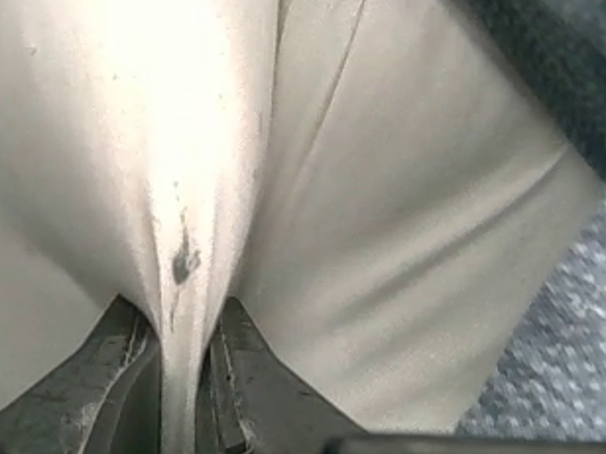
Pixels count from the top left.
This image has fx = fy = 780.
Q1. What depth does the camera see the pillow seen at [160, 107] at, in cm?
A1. 12.2 centimeters

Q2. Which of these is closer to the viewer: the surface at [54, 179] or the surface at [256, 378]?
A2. the surface at [256, 378]

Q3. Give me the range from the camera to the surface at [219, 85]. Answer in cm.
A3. 12.8 centimeters

